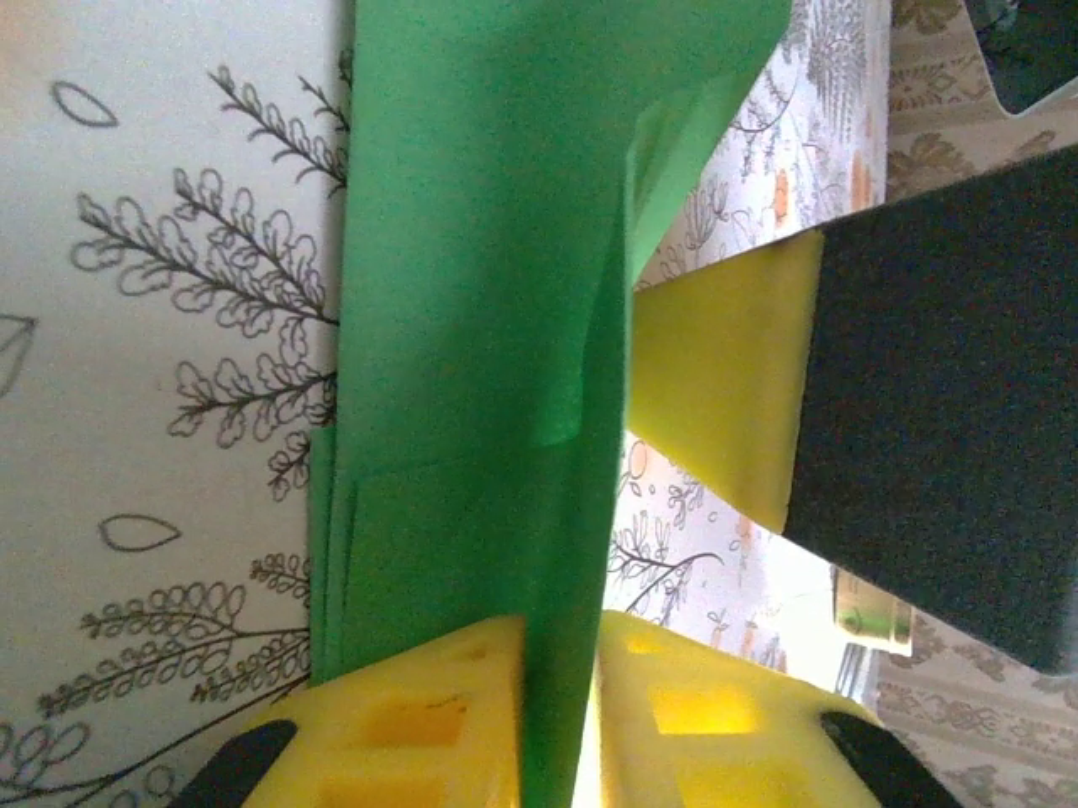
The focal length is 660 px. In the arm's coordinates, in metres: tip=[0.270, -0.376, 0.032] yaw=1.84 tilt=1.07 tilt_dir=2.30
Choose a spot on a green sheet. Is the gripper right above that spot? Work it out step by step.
Green sheet: pixel (536, 135)
Going straight down, the gripper lands at: (557, 645)
Offset right in the image: about 0.005 m, after correcting for the viewing angle (in raw pixels, the point is left of the landing spot)
Offset up in the image: about 0.073 m
Image right, in the arm's axes = (cos(yaw), sin(yaw)) = (cos(1.84), sin(1.84)) = (-0.266, 0.964)
Image up, in the arm's axes = (-sin(yaw), cos(yaw)) = (-0.964, -0.266)
Move = offset right * image right + offset up * image up = 0.005 * (-0.266, 0.964) + 0.073 * (-0.964, -0.266) = (-0.072, -0.015) m
Target = tip + move = (0.270, -0.376) + (-0.072, -0.015) = (0.198, -0.391) m
Length of the move = sqrt((-0.072)^2 + (-0.015)^2) = 0.074 m
Lined up (within 0.02 m)? 0.074 >= 0.02, so no
